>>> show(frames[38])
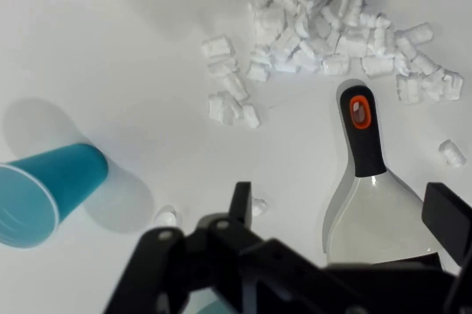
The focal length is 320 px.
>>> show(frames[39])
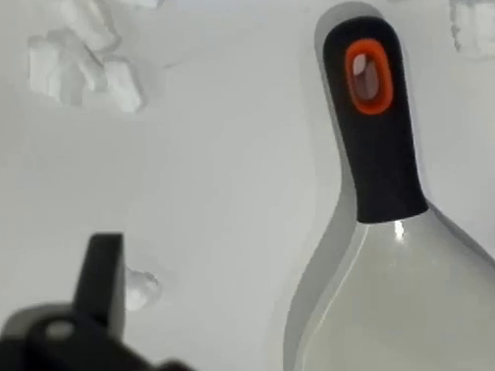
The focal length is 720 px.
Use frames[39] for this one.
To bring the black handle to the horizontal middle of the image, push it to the left.
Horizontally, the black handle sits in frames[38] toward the right.
